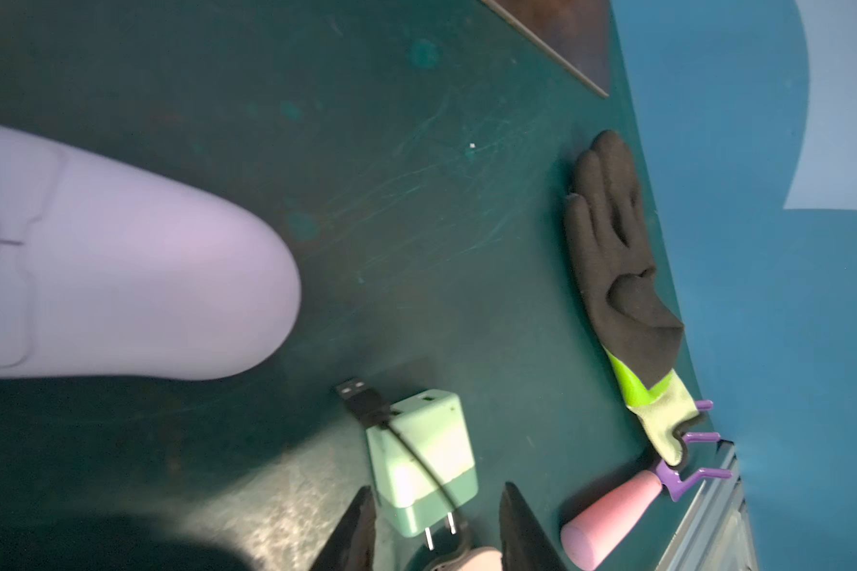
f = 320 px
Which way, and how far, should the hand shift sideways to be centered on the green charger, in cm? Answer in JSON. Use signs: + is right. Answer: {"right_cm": -0.4}
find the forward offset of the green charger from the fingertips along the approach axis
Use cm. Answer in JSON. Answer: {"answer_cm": 4.3}
